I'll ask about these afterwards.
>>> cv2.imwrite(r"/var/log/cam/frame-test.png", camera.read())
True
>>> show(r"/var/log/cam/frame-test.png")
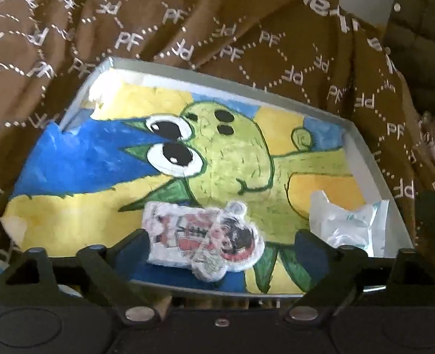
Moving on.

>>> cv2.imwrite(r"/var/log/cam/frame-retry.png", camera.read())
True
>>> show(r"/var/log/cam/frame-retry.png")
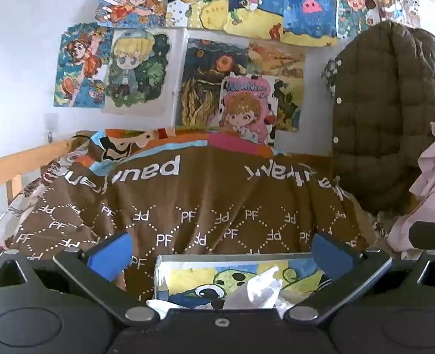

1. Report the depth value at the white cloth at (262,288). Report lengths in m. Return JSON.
{"answer_m": 0.389}
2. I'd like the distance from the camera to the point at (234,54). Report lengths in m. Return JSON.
{"answer_m": 1.084}
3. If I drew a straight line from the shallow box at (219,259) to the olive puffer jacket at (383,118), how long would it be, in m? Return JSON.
{"answer_m": 0.667}
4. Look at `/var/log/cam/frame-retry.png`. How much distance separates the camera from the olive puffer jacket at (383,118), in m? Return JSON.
{"answer_m": 0.762}
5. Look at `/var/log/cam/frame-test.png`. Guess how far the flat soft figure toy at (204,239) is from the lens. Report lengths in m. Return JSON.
{"answer_m": 0.210}
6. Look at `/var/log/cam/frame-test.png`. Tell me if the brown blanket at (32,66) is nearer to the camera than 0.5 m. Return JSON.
{"answer": true}
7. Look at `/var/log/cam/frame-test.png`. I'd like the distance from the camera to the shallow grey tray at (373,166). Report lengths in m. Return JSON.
{"answer_m": 0.325}
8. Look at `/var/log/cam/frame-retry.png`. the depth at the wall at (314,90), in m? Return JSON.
{"answer_m": 1.148}
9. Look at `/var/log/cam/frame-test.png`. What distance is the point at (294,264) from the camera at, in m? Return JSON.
{"answer_m": 0.232}
